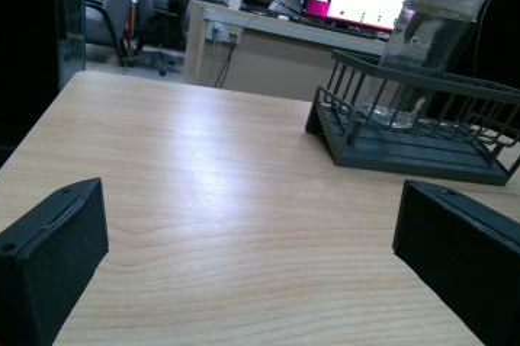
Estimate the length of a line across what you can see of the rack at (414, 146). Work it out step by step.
Actual span ≈ 11.0 cm
Opposite edges: (411, 173), (428, 69)
Span in pixels = √((428 - 411)² + (173 - 69)²) = 105 px
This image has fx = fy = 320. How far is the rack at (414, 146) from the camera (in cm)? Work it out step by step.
Depth = focal length · actual span / span in pixels = 320 · 11.0 / 105 = 33.5 cm
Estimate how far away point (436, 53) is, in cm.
29.5
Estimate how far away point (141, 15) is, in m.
3.305
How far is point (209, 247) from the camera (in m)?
0.190
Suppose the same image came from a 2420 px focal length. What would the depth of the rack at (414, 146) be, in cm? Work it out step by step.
Depth = focal length · actual span / span in pixels = 2420 · 11.0 / 105 = 253.5 cm
